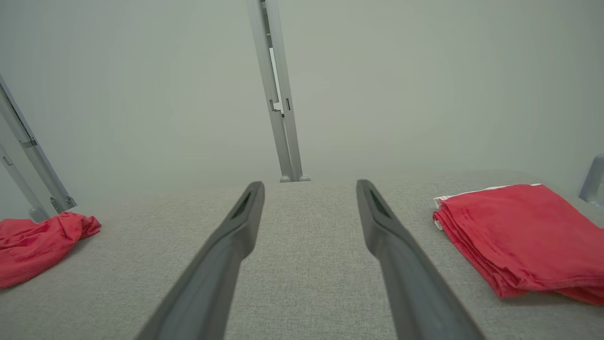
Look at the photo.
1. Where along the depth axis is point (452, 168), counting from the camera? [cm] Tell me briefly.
Close to 72.1 centimeters.
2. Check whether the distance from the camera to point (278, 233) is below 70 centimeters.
Yes
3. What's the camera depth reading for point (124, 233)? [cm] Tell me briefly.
38.7 centimeters, roughly.
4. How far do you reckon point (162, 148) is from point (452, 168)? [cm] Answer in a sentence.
I'd say 98.3 centimeters.
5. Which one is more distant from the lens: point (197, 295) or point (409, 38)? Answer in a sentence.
It would be point (409, 38).
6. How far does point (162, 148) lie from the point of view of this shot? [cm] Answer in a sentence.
That's 83.7 centimeters.
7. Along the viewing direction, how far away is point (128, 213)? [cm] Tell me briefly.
Close to 45.8 centimeters.
